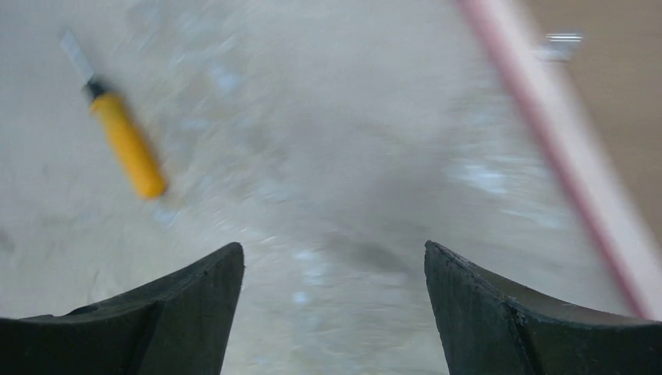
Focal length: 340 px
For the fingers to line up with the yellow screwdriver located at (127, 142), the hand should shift 14 centimetres left.
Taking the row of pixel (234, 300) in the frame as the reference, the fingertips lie above it.
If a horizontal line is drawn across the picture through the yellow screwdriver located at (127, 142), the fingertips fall below it.
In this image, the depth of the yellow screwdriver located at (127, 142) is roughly 22 centimetres.
